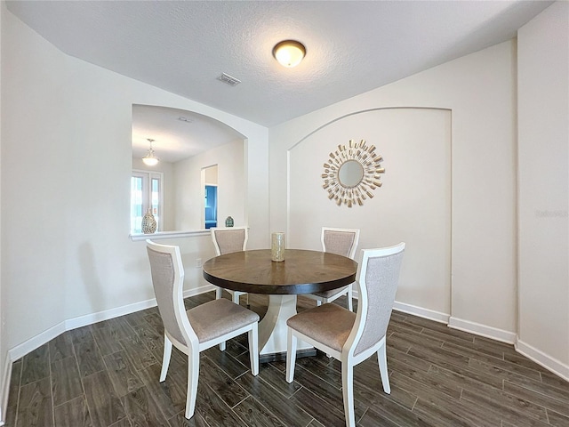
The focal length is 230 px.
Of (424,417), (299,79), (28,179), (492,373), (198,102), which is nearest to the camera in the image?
(424,417)

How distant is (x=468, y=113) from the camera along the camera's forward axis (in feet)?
7.20

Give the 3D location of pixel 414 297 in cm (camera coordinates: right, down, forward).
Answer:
(145, 93, 257)

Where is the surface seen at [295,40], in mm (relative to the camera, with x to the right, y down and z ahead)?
(94, -1468, 1965)

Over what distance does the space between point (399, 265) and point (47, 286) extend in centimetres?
288

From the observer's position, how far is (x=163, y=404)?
1359mm

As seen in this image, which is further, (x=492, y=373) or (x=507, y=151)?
(x=507, y=151)

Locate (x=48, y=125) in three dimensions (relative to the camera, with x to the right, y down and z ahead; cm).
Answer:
(-210, -78, 206)

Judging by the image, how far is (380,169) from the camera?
2775mm

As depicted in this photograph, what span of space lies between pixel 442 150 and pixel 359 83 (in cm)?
117

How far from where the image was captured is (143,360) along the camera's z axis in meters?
1.76

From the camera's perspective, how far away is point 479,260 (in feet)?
7.05

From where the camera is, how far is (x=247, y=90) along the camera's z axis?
2.79 metres

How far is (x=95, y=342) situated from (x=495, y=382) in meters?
3.08

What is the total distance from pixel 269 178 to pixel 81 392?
3.32 meters

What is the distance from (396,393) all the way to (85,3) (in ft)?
11.0

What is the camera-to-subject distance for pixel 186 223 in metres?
6.23

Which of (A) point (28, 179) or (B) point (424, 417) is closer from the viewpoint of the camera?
(B) point (424, 417)

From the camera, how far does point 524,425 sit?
1.23 m

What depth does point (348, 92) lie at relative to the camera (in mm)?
2850

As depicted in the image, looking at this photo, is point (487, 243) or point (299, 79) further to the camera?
point (299, 79)

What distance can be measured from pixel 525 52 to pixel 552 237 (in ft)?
4.78

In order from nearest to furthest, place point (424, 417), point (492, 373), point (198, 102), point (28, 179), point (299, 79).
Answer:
point (424, 417)
point (492, 373)
point (28, 179)
point (299, 79)
point (198, 102)
